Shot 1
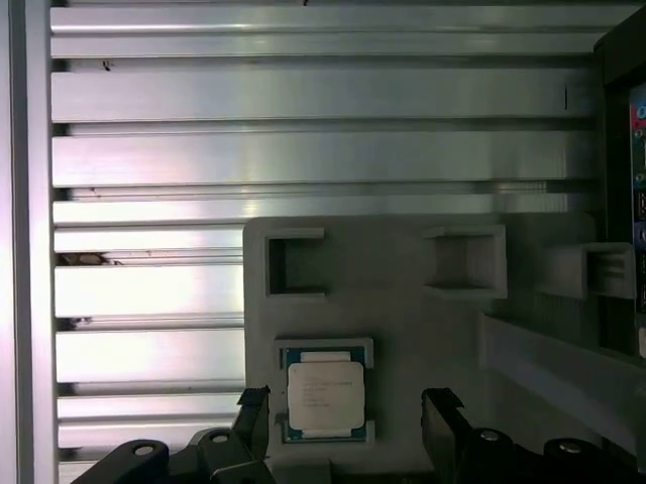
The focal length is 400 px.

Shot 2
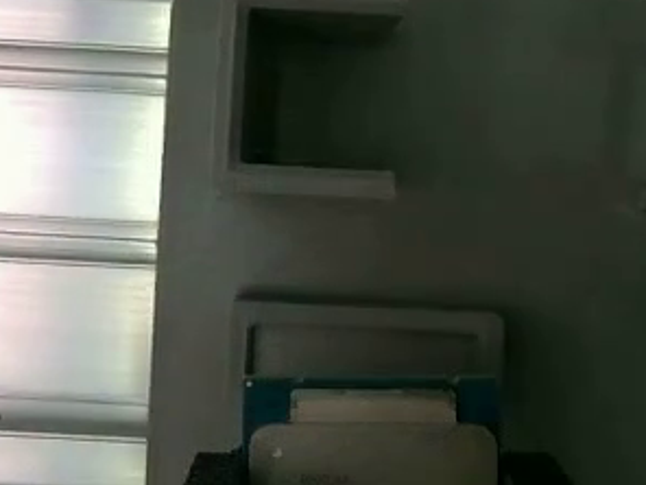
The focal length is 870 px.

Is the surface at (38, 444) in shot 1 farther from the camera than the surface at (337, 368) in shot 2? Yes.
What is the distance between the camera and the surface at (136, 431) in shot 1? ~24.3 cm.
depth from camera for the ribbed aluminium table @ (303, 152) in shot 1 ~24.5 cm.
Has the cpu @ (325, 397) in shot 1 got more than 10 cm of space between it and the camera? Yes.
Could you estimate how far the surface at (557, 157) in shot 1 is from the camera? ~24.9 cm.
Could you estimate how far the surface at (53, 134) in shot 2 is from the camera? ~19.5 cm.
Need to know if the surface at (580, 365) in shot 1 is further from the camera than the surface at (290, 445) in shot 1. No.
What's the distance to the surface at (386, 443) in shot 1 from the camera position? ~24.0 cm.
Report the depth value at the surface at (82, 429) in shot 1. ~24.2 cm.
